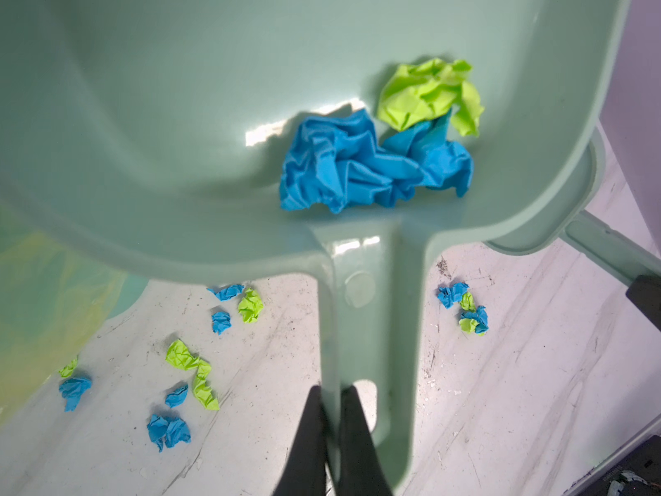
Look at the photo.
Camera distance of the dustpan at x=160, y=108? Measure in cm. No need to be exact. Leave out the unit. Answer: 7
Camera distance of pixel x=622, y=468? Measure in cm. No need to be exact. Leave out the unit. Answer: 39
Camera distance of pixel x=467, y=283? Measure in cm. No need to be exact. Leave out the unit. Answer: 38
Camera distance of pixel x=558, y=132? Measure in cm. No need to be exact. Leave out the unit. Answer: 8
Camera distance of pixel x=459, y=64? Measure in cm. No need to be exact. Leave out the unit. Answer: 8
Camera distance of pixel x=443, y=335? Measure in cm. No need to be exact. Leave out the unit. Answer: 37
